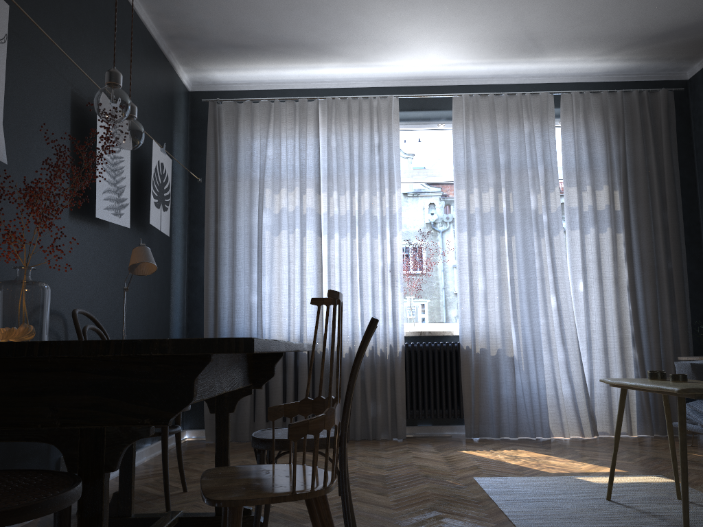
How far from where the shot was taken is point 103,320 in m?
3.43

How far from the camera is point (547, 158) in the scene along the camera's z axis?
493 centimetres

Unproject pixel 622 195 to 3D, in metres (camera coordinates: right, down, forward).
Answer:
(2.18, -0.62, 4.90)

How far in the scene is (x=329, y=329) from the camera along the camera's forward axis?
4786 millimetres

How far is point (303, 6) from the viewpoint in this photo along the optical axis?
13.5ft

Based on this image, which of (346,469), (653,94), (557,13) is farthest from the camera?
(653,94)

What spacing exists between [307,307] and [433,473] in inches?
74.4

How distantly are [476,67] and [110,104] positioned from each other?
3812 millimetres

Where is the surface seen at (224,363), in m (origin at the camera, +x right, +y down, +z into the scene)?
(-0.42, 0.30, 2.00)

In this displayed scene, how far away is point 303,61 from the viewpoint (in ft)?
16.0

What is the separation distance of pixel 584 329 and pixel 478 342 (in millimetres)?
855

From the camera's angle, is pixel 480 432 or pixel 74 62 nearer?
pixel 74 62

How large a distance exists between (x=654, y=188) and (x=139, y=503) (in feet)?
14.3

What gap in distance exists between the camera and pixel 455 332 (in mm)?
4933

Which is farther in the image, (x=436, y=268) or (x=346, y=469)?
(x=436, y=268)

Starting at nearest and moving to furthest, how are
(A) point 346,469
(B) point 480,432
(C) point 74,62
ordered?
(A) point 346,469 < (C) point 74,62 < (B) point 480,432

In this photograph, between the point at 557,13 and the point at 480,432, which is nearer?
the point at 557,13

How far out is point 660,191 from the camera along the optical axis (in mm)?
4875

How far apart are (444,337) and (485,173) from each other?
1.37m

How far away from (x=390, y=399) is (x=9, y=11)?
3.47 metres

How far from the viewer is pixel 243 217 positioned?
4.97 metres

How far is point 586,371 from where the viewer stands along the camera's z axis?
476 cm

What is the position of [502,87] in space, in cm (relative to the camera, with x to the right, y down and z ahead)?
(130, -160, 524)
